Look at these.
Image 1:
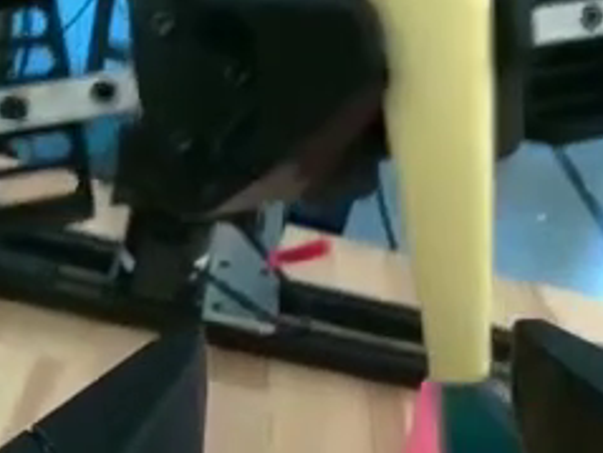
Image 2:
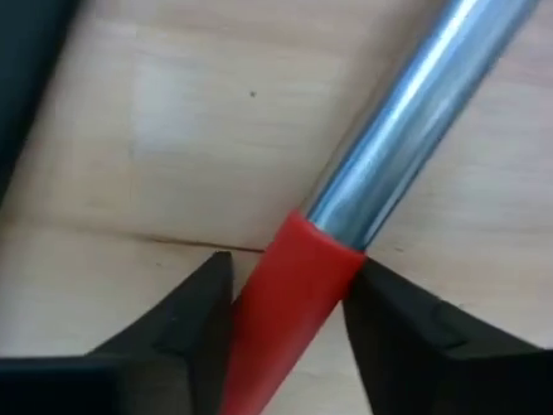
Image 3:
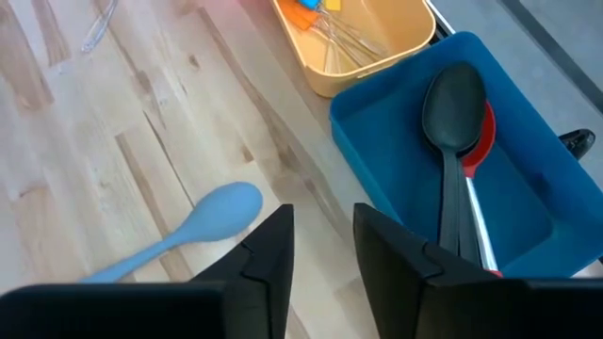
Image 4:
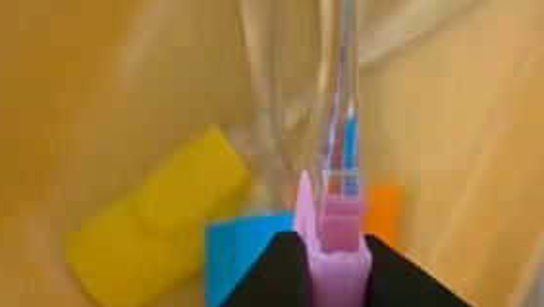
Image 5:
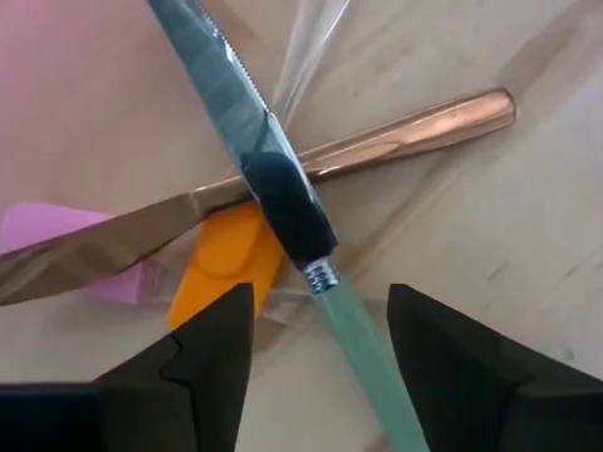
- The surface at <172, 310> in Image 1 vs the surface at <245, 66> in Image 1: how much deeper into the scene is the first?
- 374 mm
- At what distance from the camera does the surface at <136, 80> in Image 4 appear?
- 193 mm
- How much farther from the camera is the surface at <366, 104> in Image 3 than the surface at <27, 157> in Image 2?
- 285 mm
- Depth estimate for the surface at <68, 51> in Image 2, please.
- 76 mm
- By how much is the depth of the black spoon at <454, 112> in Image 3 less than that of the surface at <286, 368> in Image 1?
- 220 mm
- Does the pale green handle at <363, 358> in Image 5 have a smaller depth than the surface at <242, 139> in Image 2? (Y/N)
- N
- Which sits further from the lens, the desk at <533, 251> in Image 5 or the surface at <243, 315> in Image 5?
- the desk at <533, 251> in Image 5
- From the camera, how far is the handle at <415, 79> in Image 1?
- 116 mm
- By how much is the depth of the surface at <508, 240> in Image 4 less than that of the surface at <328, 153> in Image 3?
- 218 mm
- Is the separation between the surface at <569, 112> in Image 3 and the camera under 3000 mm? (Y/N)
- Y
